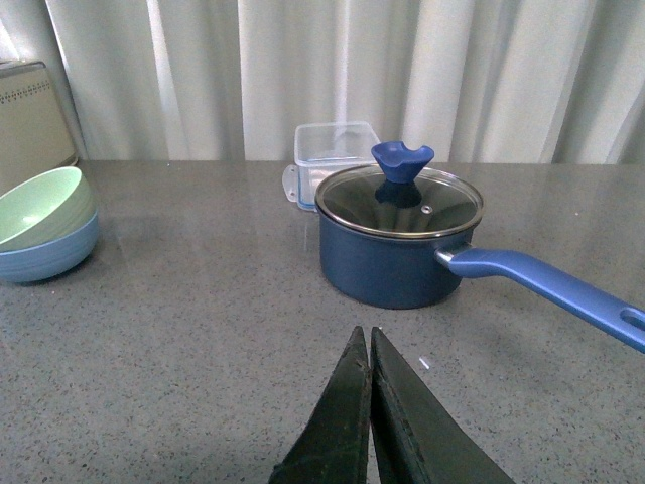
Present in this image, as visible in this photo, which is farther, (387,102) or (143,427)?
(387,102)

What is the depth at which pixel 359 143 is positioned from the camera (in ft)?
2.514

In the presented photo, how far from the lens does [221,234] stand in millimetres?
528

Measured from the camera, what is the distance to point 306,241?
51.2 cm

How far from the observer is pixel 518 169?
73.6cm

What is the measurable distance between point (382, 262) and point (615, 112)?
65.4 centimetres

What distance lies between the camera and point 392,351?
0.090 meters

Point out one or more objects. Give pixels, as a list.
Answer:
- clear blue-rimmed plastic container (333,151)

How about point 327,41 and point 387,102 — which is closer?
point 327,41

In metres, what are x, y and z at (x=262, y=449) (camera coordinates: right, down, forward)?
(-0.041, 0.139, 0.274)

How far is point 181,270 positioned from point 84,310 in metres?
0.104

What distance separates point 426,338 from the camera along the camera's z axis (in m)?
0.365

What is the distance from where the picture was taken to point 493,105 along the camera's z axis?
28.93 inches

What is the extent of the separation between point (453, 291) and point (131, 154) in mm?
675

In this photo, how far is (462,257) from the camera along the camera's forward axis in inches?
13.35

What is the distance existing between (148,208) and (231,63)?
30.6 cm

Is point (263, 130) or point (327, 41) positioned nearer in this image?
point (327, 41)

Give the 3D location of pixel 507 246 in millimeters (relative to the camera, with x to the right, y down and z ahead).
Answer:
(234, -1, 507)
